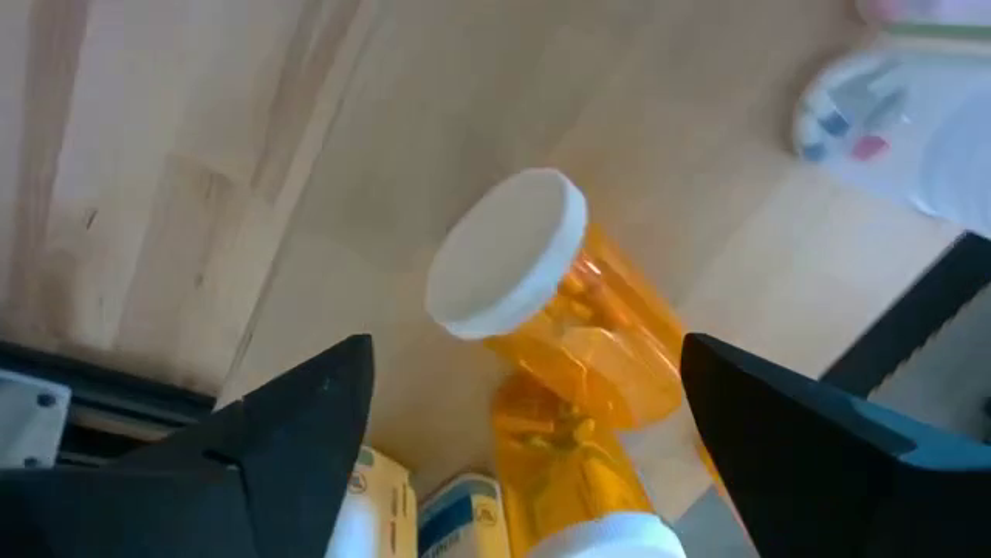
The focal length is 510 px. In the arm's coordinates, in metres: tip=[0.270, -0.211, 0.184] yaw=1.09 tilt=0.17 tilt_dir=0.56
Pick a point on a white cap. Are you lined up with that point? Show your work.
White cap: pixel (630, 535)
Where the gripper would land: (503, 266)
Error right in the picture: about 0.023 m
Error up in the picture: about -0.049 m
Picture right, in the arm's axes = (cos(yaw), sin(yaw)) = (cos(1.09), sin(1.09)) = (0.462, 0.887)
Picture up, in the arm's axes = (-sin(yaw), cos(yaw)) = (-0.887, 0.462)
Move = error right * picture right + error up * picture up = 0.023 * (0.462, 0.887) + (-0.049) * (-0.887, 0.462) = (0.054, -0.002) m
Goal = tip + move = (0.270, -0.211) + (0.054, -0.002) = (0.324, -0.213) m
Distance to move = sqrt(0.054^2 + (-0.002)^2) = 0.054 m
Lined up (within 0.02 m)? 0.054 >= 0.02, so no
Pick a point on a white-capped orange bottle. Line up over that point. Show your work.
White-capped orange bottle: pixel (593, 340)
Where the gripper would land: (503, 266)
Error right in the picture: about 0.022 m
Error up in the picture: about -0.011 m
Picture right, in the arm's axes = (cos(yaw), sin(yaw)) = (cos(1.09), sin(1.09)) = (0.462, 0.887)
Picture up, in the arm's axes = (-sin(yaw), cos(yaw)) = (-0.887, 0.462)
Move = error right * picture right + error up * picture up = 0.022 * (0.462, 0.887) + (-0.011) * (-0.887, 0.462) = (0.020, 0.014) m
Goal = tip + move = (0.270, -0.211) + (0.020, 0.014) = (0.290, -0.197) m
Distance to move = sqrt(0.020^2 + 0.014^2) = 0.024 m
Lined up already (within 0.02 m)? 0.024 >= 0.02, so no
